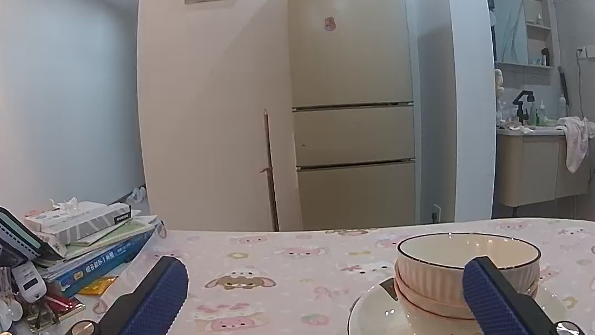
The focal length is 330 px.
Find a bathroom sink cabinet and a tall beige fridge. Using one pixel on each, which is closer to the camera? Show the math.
Bathroom sink cabinet: pixel (539, 168), depth ~ 157.1 cm
Tall beige fridge: pixel (350, 79), depth ~ 134.3 cm
Comparison: 134.3 < 157.1
Answer: tall beige fridge
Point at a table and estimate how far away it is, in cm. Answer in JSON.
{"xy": [271, 284], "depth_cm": 42.7}
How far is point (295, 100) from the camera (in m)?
1.34
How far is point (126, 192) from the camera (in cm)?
346.8
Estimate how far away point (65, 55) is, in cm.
226.6
